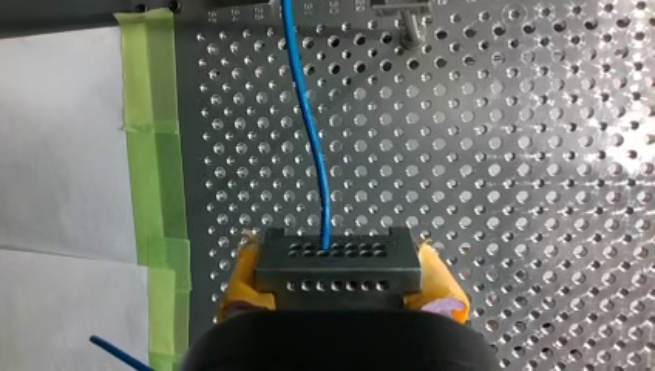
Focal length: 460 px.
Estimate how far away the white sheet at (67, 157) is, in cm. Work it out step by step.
Actual size ≈ 20.0 cm
Endpoints: (67, 33), (67, 254)
Size in the image = 254 - 33 = 221 px
Distance from the camera = focal length × actual size / size in the image = 460 × 20.0 / 221 = 41.6 cm
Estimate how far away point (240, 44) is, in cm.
37.5
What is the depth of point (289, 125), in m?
0.377
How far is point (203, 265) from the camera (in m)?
0.408
